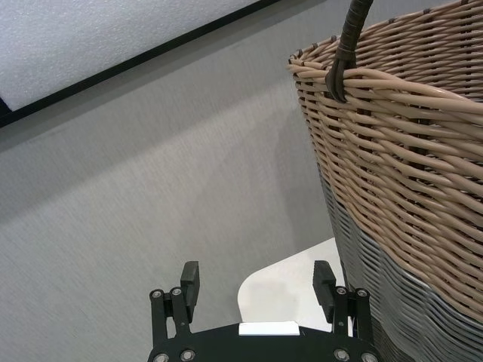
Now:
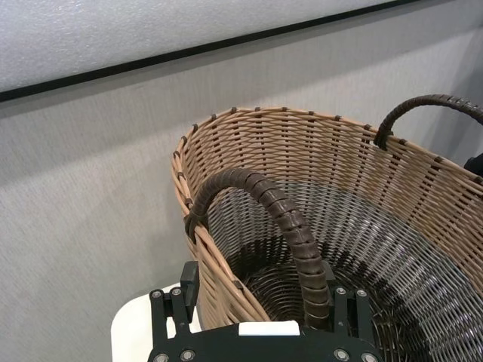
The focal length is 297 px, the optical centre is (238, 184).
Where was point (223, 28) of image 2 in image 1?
out of view
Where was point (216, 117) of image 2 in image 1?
[319, 46]
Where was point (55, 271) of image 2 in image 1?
[180, 247]
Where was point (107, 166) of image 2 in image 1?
[216, 132]
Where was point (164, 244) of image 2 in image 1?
[277, 219]
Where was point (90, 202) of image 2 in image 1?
[205, 171]
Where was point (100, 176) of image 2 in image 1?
[211, 143]
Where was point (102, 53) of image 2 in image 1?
[202, 13]
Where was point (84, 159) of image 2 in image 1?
[196, 126]
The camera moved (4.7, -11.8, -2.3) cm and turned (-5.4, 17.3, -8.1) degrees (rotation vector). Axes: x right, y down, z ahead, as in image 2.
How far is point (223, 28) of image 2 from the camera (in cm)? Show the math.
Match in image 1: out of view, so can't triangulate
Estimated depth ~ 44.7 cm
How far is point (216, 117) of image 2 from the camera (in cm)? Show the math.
Match in image 1: (319, 46)
Lens distortion: small
With the camera's turn undone = (319, 46) rotated by (5.4, -17.3, 8.1) degrees = (250, 24)
Parallax in y = 24 - 117 = -93 px
Pixels from centre = 24 - 184 = -160 px
Depth = (focal length * move down - pixels from centre * move ahead) / parallax = (297 * (-11.8) - (-160) * (-2.3)) / (-93) = (-3504.6 - 368) / (-93) = -3872.6 / (-93) = 41.6 cm
